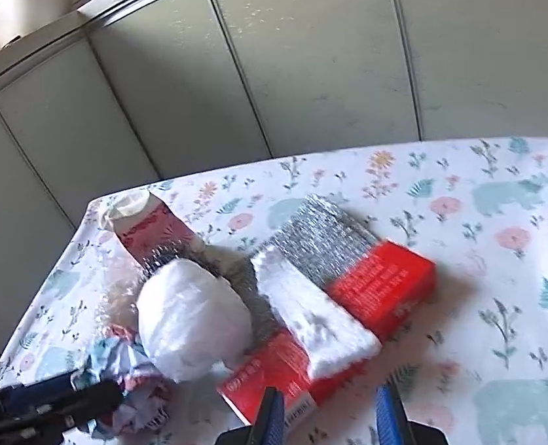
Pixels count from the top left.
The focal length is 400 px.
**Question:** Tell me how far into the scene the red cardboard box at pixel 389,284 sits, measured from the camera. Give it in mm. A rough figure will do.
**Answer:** 216 mm.

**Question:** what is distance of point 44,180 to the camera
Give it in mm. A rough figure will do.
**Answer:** 829 mm.

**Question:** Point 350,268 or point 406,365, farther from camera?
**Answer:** Point 350,268.

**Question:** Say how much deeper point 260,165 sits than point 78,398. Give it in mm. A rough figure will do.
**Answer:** 220 mm.

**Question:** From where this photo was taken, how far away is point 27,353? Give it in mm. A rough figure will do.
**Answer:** 329 mm.

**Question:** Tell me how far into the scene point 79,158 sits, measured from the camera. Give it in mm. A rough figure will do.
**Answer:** 940 mm.

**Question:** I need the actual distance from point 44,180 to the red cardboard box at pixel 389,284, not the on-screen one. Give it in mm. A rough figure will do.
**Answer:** 870 mm.

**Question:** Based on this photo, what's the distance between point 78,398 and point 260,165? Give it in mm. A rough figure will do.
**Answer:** 277 mm.

